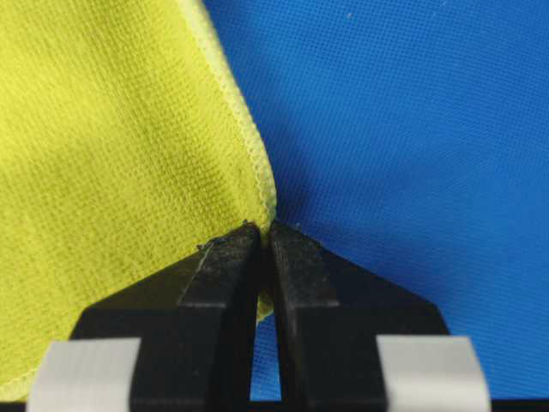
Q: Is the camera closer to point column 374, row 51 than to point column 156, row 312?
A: no
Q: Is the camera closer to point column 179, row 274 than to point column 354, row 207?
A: yes
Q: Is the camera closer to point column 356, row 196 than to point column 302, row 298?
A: no
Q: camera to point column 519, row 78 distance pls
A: approx. 18.6 centimeters
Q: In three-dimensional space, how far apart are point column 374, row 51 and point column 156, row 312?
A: approx. 13.2 centimeters
